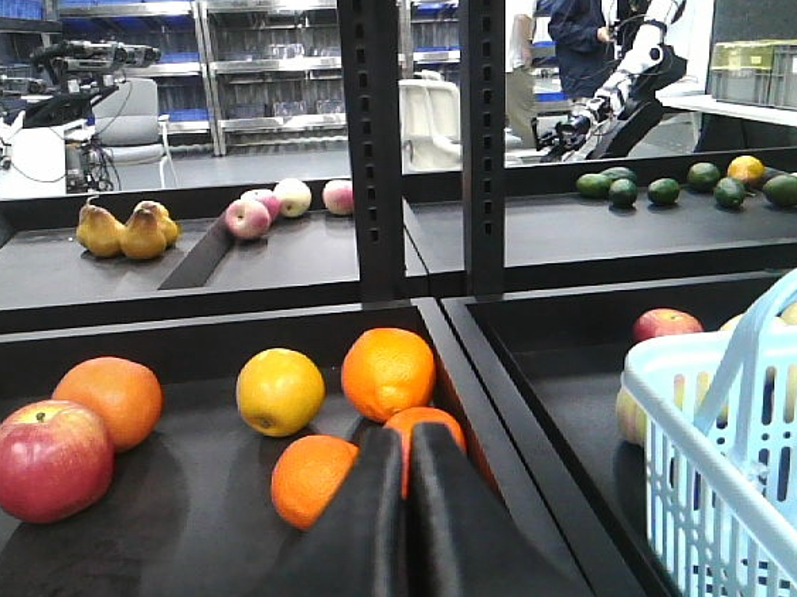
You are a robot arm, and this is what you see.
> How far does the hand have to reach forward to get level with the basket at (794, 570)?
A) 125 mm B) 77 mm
A
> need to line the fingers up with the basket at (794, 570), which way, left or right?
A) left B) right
B
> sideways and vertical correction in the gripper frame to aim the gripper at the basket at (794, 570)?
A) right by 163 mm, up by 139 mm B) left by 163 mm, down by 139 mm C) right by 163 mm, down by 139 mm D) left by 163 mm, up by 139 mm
C
